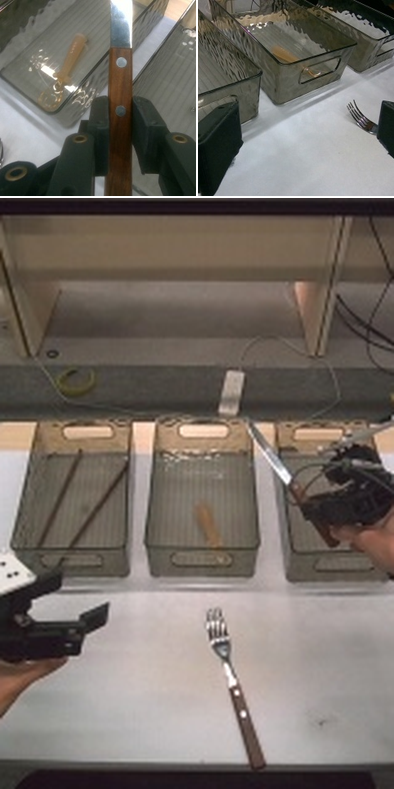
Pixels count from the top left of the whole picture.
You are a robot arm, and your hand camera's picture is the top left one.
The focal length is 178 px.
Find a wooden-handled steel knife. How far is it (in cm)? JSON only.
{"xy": [119, 82], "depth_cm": 8.7}
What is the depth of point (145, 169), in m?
0.074
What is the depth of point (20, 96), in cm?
25.9
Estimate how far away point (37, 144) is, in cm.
23.3
